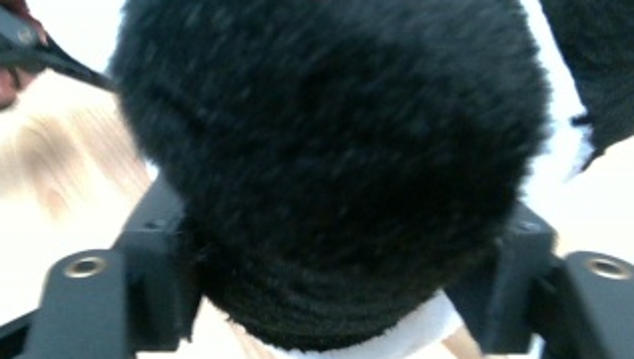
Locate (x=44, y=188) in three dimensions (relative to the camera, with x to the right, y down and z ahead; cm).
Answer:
(-19.2, 0.7, 29.1)

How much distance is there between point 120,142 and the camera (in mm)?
299

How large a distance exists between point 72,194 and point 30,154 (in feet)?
0.225

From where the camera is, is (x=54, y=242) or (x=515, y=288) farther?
(x=54, y=242)

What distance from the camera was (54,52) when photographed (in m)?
0.172

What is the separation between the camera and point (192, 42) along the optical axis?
6.3cm

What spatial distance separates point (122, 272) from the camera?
2.55 inches

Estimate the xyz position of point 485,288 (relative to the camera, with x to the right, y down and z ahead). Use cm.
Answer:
(2.9, 1.9, 7.9)

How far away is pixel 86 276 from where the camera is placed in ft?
0.208

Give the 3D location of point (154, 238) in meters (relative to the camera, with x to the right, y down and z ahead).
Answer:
(-0.027, 0.010, 0.069)

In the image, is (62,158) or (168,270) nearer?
(168,270)

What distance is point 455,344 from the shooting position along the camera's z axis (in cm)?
19.0

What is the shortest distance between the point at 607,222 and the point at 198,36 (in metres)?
0.208

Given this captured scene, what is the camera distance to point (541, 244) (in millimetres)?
73

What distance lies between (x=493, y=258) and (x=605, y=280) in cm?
1.5

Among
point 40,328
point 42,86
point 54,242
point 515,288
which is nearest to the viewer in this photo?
point 40,328

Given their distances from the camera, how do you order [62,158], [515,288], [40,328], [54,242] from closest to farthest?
[40,328], [515,288], [54,242], [62,158]

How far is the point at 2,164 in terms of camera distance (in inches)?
12.38

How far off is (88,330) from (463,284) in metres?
0.066

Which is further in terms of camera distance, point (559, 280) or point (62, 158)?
point (62, 158)

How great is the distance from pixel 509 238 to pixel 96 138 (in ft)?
1.004

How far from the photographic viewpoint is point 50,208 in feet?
0.918
